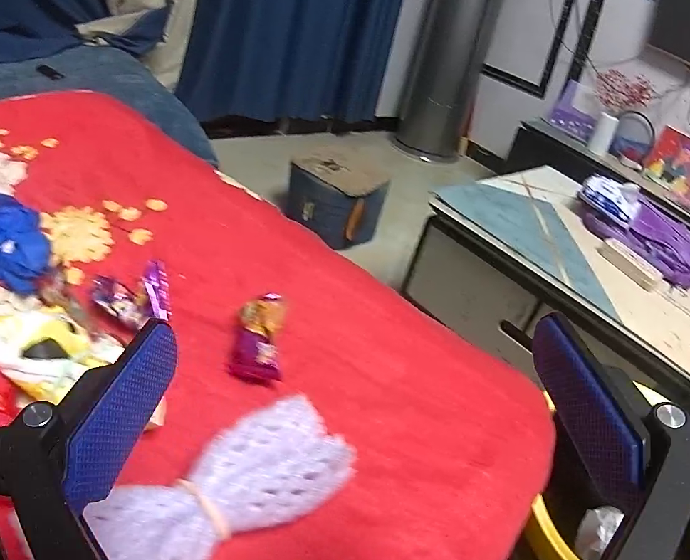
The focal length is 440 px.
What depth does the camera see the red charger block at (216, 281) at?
Red charger block not found
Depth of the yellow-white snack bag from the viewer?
7.3 inches
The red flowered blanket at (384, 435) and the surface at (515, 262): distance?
25.3 inches
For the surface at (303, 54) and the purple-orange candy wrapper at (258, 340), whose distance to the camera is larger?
The surface at (303, 54)
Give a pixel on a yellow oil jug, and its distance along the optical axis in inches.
Not visible
